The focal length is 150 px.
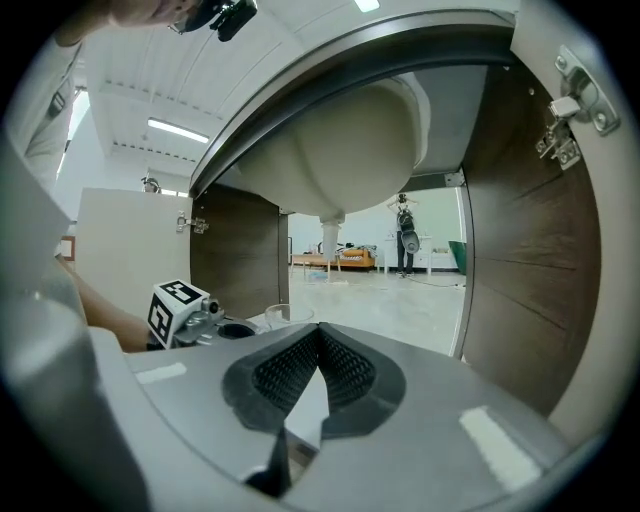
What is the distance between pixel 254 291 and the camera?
605 millimetres

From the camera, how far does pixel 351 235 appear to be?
13.927 ft

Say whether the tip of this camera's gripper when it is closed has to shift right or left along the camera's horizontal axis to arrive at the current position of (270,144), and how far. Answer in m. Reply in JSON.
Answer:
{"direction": "left", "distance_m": 0.080}

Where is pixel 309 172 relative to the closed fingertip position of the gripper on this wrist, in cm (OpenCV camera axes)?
(-1.3, -20.1, 16.2)

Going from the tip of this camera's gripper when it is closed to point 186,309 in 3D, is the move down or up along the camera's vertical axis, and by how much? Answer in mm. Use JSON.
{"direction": "down", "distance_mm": 24}

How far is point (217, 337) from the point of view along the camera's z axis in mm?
161

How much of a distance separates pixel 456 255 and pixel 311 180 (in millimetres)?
3455

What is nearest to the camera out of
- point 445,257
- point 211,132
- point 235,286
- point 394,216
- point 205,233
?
point 205,233

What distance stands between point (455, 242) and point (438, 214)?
1.083 metres

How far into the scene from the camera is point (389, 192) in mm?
342

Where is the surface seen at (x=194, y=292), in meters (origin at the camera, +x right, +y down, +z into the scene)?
(-0.200, 0.068, 0.196)

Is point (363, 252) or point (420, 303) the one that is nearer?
point (420, 303)

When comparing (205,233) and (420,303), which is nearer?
(205,233)

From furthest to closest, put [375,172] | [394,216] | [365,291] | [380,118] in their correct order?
[394,216] → [365,291] → [375,172] → [380,118]

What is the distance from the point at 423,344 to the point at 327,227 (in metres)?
0.817

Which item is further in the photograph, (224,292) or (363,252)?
(363,252)

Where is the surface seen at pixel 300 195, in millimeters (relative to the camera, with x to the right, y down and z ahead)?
(-43, -122, 324)

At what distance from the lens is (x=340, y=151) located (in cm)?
23.5

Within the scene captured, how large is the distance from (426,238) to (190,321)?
3.537m

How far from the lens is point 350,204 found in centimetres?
36.2

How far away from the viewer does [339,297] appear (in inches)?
63.96

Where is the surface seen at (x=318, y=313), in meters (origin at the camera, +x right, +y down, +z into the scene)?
(-0.013, 0.519, 1.183)

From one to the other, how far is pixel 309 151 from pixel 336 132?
56 mm

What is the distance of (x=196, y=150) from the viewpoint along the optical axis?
2618 millimetres

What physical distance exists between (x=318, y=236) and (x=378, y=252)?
6.393 ft

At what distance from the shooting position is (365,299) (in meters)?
1.512

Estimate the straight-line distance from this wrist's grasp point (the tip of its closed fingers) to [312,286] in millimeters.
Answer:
2103
